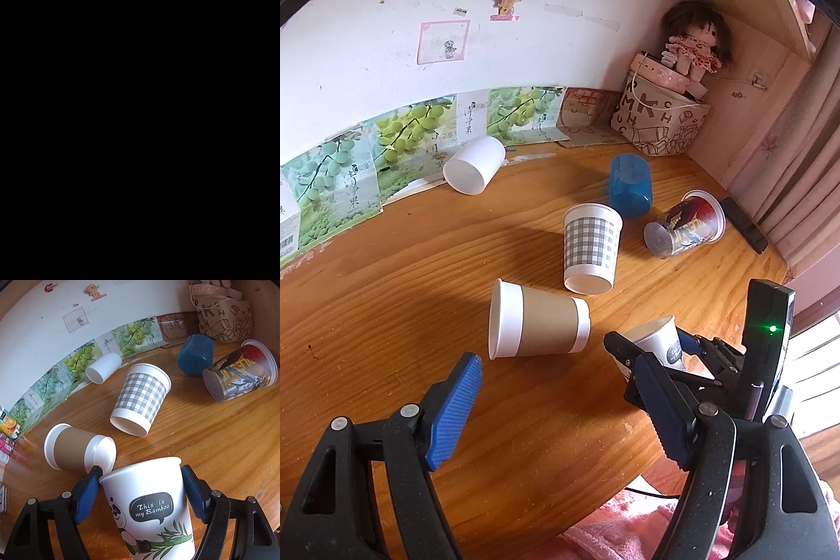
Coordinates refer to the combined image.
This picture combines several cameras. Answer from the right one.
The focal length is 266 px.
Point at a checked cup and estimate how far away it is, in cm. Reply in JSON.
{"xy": [592, 250], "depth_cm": 26.7}
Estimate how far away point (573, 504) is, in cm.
18.9
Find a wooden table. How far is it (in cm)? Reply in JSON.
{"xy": [383, 302], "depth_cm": 24.9}
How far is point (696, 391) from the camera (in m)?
0.16
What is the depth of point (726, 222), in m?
0.47
